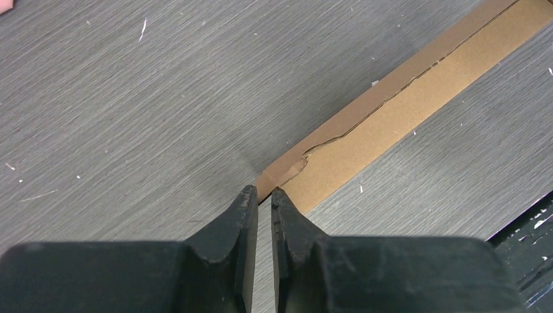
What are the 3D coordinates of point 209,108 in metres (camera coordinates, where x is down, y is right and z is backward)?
(-0.047, -0.067, -0.301)

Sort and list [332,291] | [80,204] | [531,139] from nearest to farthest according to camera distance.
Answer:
1. [332,291]
2. [80,204]
3. [531,139]

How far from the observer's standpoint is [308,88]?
30.7 centimetres

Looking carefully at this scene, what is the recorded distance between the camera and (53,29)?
29.8 centimetres

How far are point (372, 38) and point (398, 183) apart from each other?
0.492ft

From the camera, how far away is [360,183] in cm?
30.3

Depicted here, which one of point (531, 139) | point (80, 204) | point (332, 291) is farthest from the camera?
point (531, 139)

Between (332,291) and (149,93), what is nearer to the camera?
(332,291)

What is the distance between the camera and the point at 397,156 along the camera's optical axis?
0.307 metres

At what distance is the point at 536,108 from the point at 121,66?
0.425m

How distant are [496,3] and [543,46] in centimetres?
20.0

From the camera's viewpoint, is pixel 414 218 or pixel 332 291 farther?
pixel 414 218

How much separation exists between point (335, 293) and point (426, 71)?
0.575 ft

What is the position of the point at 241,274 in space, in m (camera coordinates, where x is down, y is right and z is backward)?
(0.029, -0.009, -0.075)

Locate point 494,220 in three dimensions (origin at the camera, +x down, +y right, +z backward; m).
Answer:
(0.064, 0.218, -0.307)

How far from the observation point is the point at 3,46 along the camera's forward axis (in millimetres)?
294

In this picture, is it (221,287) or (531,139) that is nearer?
(221,287)

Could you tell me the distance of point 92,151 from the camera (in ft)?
0.959

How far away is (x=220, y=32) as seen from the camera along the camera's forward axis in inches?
12.07

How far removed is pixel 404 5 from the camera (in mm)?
318

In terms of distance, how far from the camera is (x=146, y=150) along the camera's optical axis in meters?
0.295

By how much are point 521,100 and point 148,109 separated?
380mm

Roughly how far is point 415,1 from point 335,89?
128 mm
